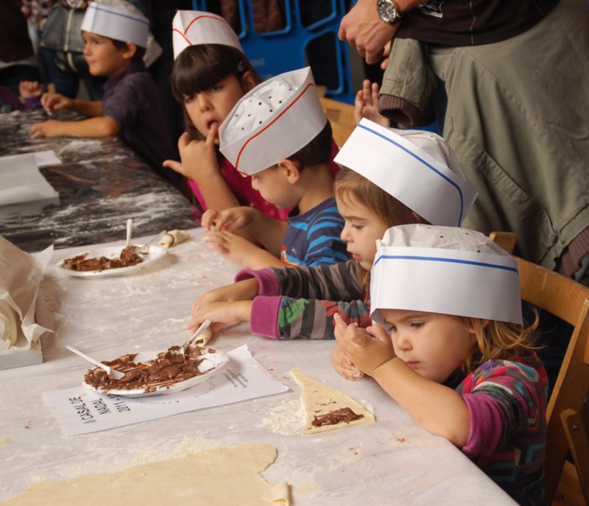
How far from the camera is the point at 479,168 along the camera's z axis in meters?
1.84

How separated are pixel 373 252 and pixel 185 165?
128 centimetres

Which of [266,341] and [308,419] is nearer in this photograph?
[308,419]

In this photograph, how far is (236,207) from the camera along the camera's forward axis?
7.50 ft

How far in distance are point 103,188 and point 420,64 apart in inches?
53.0

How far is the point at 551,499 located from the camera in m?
1.55

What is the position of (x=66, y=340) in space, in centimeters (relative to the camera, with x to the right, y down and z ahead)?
(-44, 17, 150)

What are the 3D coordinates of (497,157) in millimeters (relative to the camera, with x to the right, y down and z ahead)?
(479, -225, 1832)

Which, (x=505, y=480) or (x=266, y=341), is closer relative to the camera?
(x=505, y=480)

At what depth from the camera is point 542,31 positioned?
1756 millimetres

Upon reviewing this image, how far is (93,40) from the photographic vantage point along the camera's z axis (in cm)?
411

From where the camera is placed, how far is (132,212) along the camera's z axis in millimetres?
2439

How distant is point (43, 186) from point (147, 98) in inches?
59.5

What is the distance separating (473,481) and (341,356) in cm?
39

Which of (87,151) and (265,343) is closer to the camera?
(265,343)

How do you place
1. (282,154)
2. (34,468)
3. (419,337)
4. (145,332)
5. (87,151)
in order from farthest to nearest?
(87,151) → (282,154) → (145,332) → (419,337) → (34,468)

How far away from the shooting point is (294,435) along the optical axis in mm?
1090

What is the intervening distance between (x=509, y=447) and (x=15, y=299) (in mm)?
981

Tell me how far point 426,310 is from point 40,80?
5377 millimetres

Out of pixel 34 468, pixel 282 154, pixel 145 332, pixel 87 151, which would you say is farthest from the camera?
pixel 87 151

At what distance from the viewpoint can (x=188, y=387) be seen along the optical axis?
1.25 m

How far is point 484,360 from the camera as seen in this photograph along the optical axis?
125cm

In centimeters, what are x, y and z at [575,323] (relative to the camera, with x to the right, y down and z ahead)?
(51, 13, 141)
